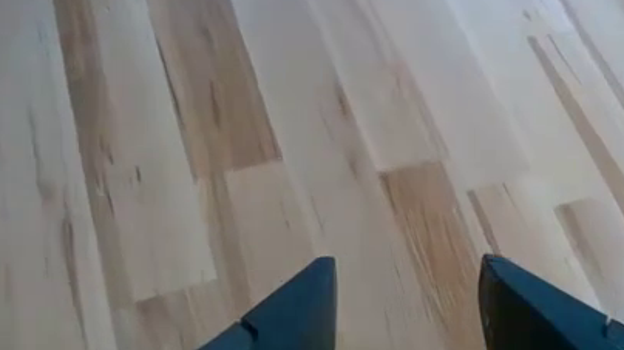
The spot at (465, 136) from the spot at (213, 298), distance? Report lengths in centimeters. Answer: 15.8
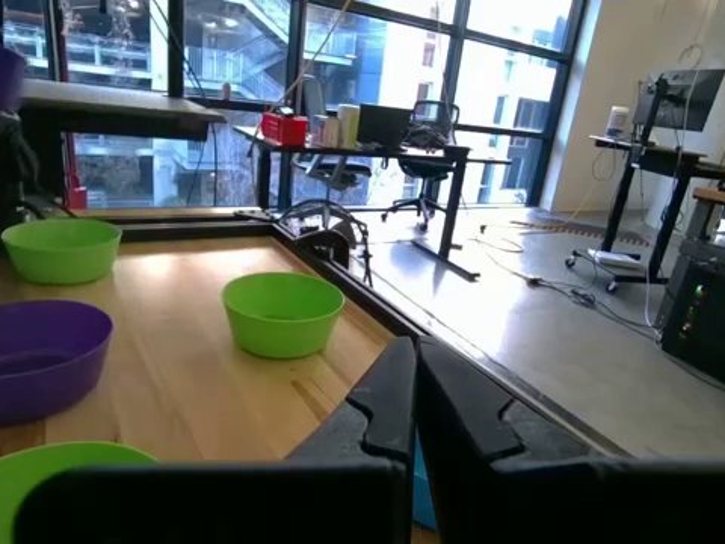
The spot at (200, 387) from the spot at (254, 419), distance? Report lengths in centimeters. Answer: 6.2
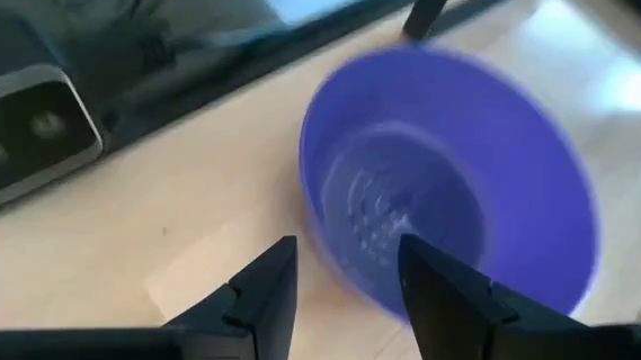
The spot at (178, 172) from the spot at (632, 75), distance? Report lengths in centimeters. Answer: 31.4
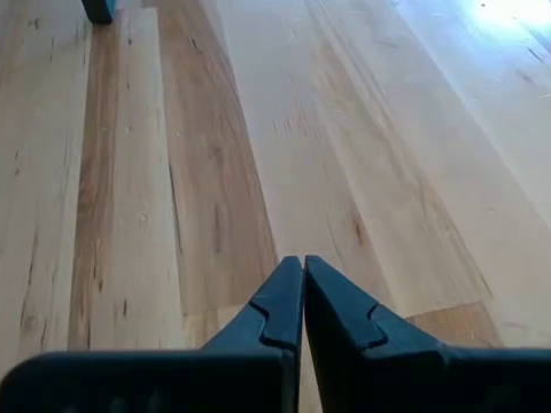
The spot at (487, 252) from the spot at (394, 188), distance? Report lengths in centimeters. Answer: 5.2
